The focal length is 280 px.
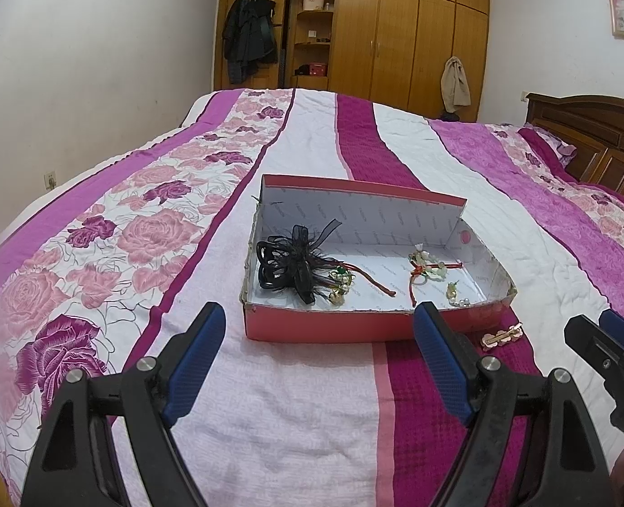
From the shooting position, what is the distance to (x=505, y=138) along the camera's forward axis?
1.112 m

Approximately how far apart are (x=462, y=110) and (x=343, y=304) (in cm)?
282.0

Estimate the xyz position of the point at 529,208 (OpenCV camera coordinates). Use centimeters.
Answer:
(56.7, -10.8, 55.4)

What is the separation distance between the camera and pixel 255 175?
0.515 meters

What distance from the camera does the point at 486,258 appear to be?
293 mm

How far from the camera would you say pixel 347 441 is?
0.160 m

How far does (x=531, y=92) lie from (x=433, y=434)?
240.6 cm

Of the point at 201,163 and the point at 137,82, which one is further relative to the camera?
the point at 137,82

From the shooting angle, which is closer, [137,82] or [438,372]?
[438,372]

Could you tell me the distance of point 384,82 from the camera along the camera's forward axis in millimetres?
2141

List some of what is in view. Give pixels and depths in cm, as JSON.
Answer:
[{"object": "gold-and-pink hair clip", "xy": [502, 337], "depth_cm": 22.8}, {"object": "black ribbon hair clip", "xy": [292, 264], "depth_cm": 25.6}, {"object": "open red cardboard box", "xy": [321, 331], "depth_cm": 21.4}]

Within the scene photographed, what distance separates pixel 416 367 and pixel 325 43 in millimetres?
2864

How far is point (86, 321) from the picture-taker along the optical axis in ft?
0.643

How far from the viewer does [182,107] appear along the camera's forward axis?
86.20 inches

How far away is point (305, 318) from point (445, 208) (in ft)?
0.798

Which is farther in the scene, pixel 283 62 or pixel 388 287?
pixel 283 62

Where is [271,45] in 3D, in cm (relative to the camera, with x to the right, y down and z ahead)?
(-42.1, -210.0, 222.0)

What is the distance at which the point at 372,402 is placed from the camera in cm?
18.4
